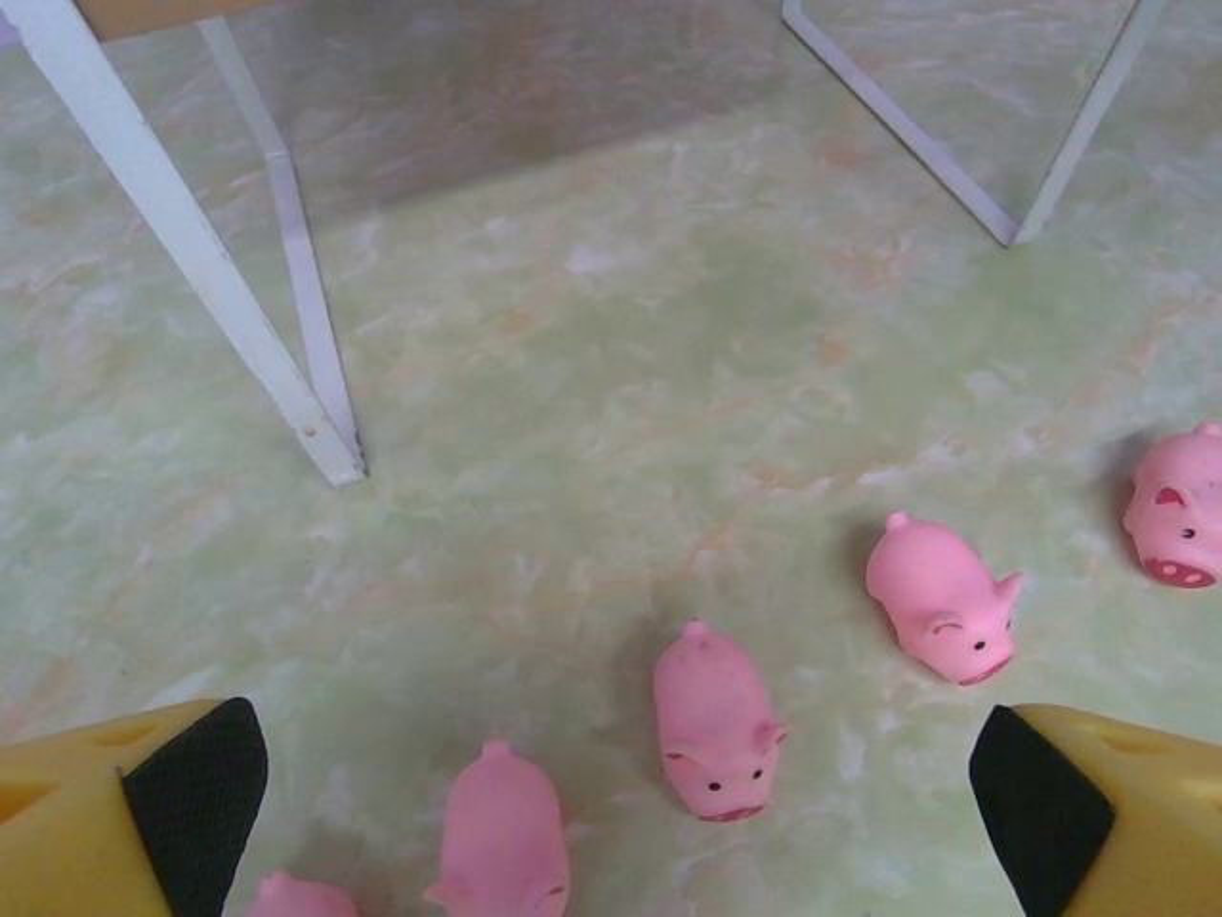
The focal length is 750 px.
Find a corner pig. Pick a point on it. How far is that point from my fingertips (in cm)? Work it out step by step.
Where the fingertips would meet: pixel (619, 692), depth ≈ 9.5 cm
Corner pig: pixel (503, 839), depth ≈ 17.7 cm
Ahead = object depth − fingertip depth = 17.7 − 9.5 = 8.2 cm
Right of the fingertips ≈ -2.7 cm
Down from the fingertips ≈ 6.1 cm
Straight-line distance = √(ahead² + right² + down²) = √(8.2² + (-2.7)² + 6.1²) = 10.6 cm
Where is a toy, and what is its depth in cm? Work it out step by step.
Pixel: (718, 730)
Edges: (672, 644), (756, 813)
Apparent span = √((756 − 672)² + (813 − 644)²) = 189 px
Actual span ≈ 4.7 cm
Distance from the camera = focal length × actual span / apparent span = 750 × 4.7 / 189 = 18.7 cm
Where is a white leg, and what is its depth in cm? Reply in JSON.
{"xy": [58, 37], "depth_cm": 13.4}
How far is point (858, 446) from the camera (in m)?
0.26
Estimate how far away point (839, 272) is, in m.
0.31
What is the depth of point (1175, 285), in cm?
29.5
